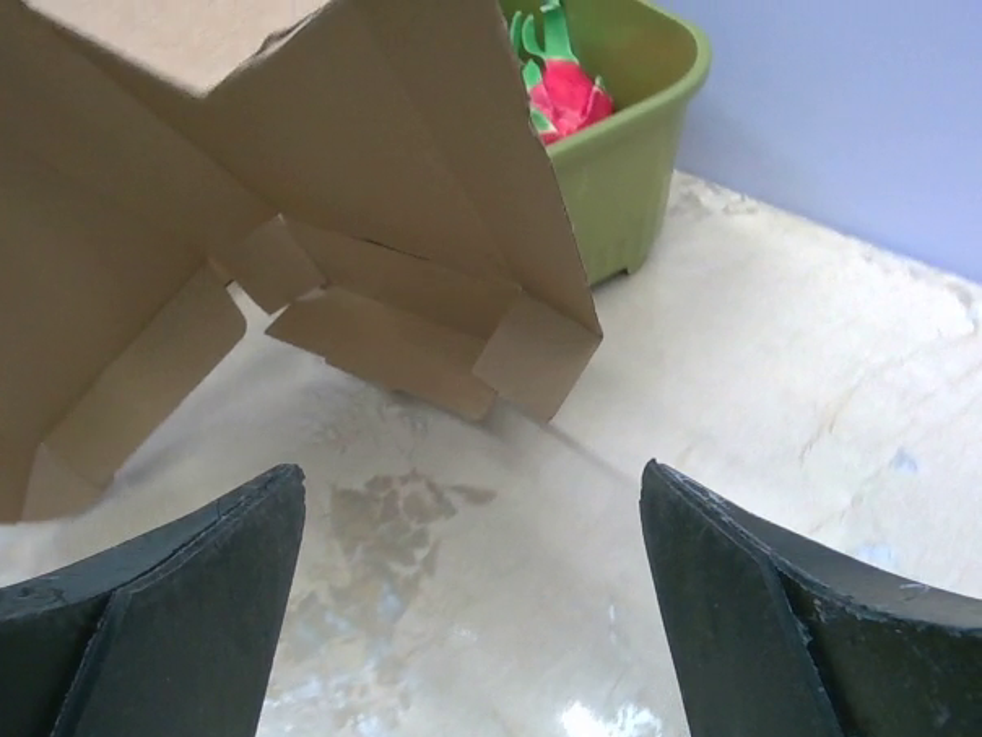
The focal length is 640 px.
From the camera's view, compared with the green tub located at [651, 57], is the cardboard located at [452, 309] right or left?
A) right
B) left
B
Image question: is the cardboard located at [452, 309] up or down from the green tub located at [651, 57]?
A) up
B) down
B
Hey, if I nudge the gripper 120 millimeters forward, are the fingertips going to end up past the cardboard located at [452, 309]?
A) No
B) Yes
A
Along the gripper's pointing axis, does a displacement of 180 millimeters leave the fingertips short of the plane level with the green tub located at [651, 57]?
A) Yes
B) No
A
